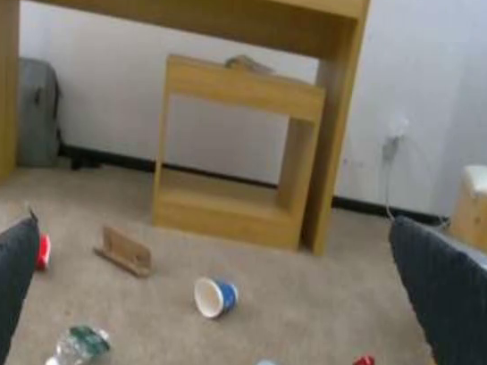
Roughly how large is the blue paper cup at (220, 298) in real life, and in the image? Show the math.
True span ≈ 12.2 cm
Edges: (195, 298), (238, 298)
Apparent span = 238 - 195 = 43 px
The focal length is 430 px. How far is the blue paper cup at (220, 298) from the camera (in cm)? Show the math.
Distance from the camera = focal length * true span / apparent span = 430 * 12.2 / 43 = 122.0 cm
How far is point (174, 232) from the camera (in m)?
1.634
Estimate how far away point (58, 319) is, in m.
1.071
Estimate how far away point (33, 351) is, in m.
0.957
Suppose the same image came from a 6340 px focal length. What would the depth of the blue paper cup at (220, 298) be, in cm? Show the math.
Distance from the camera = focal length * true span / apparent span = 6340 * 12.2 / 43 = 1798.8 cm
